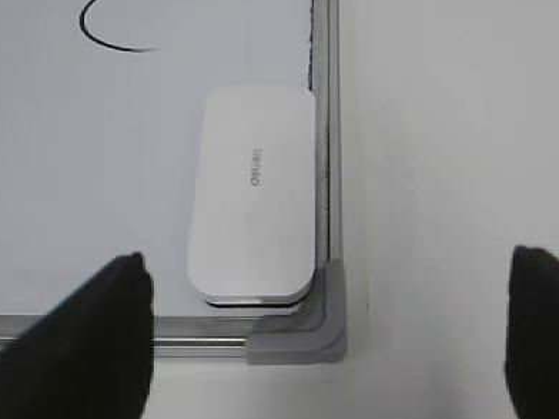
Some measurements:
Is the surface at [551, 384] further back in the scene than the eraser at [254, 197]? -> no
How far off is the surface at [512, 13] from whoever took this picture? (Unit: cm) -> 46.3cm
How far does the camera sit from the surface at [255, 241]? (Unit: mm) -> 343mm
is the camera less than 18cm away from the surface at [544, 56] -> no
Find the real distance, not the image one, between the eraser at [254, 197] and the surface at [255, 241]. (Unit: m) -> 0.026m
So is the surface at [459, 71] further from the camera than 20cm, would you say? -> yes
